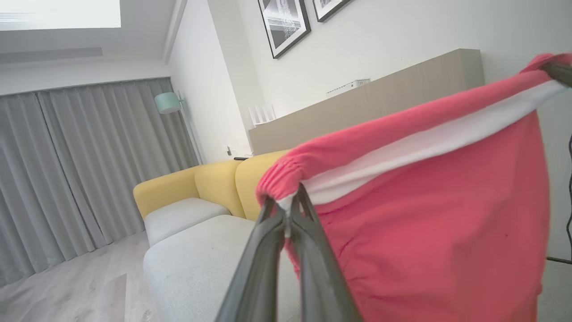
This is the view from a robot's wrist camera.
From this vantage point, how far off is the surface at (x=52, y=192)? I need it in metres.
I'd estimate 2.424 metres.
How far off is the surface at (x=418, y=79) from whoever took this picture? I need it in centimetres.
76.2 centimetres.
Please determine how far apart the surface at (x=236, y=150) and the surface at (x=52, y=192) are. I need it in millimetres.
Looks like 2302 millimetres.
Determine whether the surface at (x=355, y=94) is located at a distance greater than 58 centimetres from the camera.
yes
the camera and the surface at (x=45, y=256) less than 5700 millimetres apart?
yes
